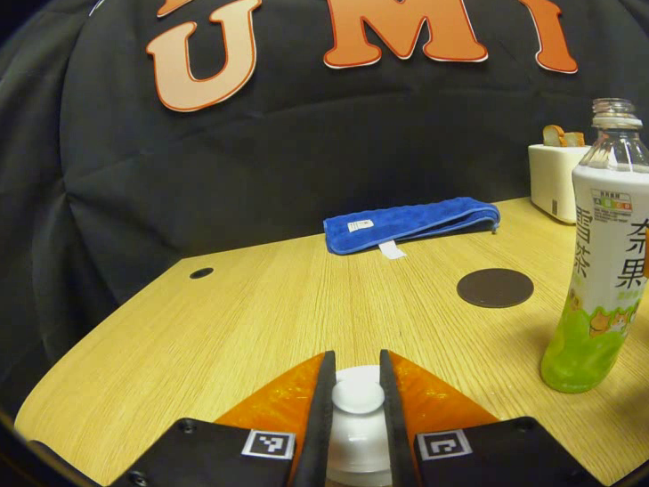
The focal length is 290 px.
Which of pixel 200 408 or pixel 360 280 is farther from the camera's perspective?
pixel 360 280

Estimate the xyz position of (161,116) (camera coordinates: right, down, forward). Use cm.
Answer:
(-39.8, -33.7, 53.6)

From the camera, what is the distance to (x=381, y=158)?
0.56 metres

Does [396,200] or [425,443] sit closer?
[425,443]

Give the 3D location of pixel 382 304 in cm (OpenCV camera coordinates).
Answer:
(7.1, 8.6, 34.0)

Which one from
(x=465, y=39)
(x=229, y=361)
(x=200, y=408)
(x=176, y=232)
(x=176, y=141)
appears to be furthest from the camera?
(x=176, y=232)

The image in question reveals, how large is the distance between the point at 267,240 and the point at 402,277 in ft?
1.25

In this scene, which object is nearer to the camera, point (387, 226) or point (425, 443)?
point (425, 443)

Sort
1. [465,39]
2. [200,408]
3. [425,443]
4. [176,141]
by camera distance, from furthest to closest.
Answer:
1. [176,141]
2. [465,39]
3. [200,408]
4. [425,443]

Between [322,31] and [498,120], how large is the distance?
1.443 feet

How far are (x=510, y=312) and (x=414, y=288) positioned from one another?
0.13 metres

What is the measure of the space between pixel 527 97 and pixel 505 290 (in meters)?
0.51

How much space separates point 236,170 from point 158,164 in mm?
210

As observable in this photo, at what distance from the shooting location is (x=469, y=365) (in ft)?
0.65

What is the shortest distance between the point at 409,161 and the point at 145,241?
697 mm

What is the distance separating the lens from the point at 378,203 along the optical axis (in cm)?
61.3

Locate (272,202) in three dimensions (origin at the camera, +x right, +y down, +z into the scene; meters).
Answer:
(-0.118, -0.104, 0.632)

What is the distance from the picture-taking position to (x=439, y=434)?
6.4 cm

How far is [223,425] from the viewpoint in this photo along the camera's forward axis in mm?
72

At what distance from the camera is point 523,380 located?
0.520ft

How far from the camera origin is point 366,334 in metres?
0.29

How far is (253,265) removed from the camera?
1.846 ft

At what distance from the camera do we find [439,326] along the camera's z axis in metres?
0.27
